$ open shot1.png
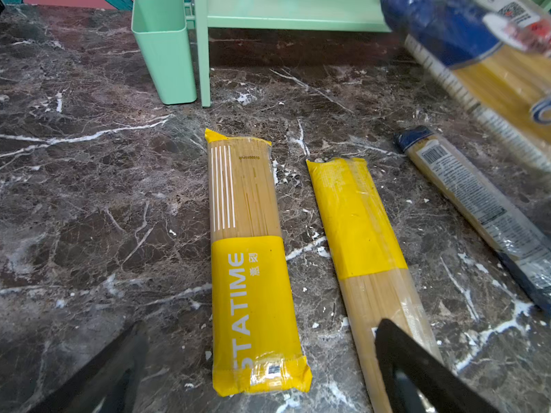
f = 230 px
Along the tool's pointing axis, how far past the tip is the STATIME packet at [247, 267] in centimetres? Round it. 12
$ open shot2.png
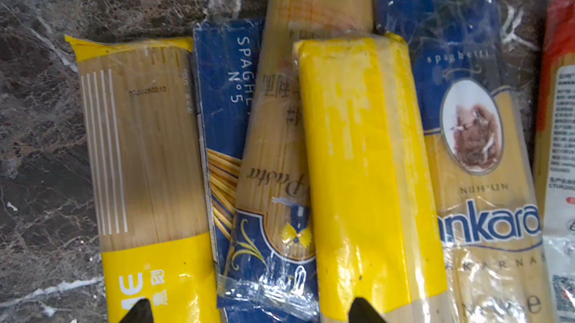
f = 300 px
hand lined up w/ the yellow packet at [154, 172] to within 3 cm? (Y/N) N
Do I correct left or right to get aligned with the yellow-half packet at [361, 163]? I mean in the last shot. right
